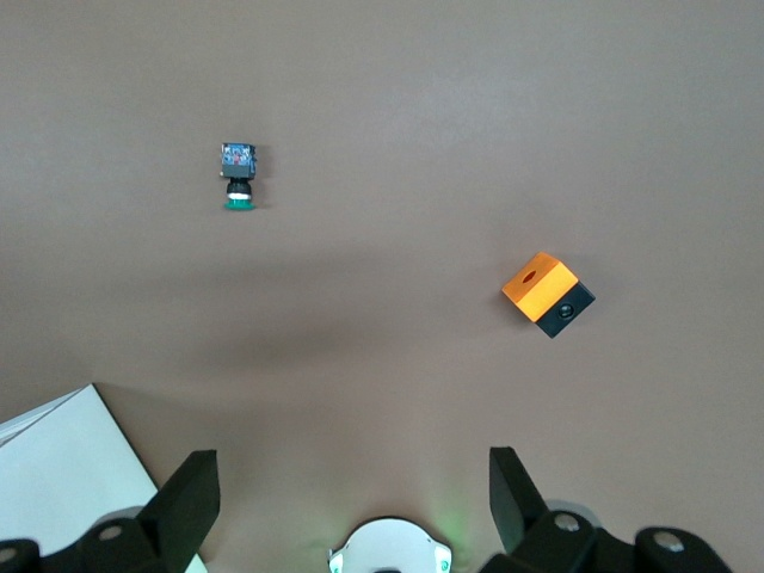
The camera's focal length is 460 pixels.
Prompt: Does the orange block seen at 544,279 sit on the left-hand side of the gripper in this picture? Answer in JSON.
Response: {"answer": false}

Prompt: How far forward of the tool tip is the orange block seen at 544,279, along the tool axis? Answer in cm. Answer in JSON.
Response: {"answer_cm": 37.7}

